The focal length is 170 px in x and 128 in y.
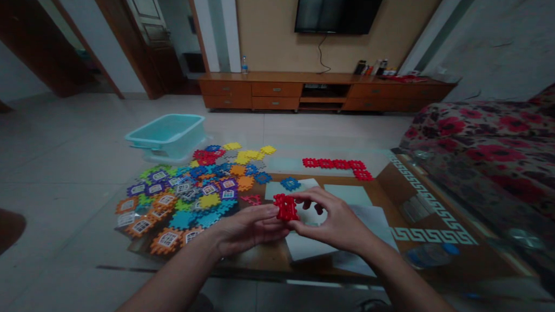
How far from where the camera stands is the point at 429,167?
1141 mm

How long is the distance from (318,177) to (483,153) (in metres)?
0.757

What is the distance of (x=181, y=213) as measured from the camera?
1.438 feet

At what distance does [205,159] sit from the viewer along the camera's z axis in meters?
0.611

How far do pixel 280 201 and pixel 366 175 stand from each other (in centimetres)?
41.3

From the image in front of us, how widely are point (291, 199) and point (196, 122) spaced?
0.531 meters

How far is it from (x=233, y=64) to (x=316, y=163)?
180.3 centimetres

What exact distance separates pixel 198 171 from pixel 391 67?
2469 millimetres

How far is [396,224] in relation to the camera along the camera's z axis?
2.738ft

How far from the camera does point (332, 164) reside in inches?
24.65

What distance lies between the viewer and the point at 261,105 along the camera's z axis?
5.842 feet

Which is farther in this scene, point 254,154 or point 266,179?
point 254,154

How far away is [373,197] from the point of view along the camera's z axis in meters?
0.945

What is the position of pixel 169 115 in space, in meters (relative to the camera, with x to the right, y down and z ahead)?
(-0.418, -0.203, 0.607)

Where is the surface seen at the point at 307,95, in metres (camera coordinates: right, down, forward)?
(0.339, -0.926, 1.872)

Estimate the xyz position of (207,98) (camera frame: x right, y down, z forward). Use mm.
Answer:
(-749, -806, 1675)

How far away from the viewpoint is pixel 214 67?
5.590ft

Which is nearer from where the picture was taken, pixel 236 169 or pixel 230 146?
pixel 236 169

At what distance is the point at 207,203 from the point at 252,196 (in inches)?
4.88

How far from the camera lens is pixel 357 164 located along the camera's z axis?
636mm
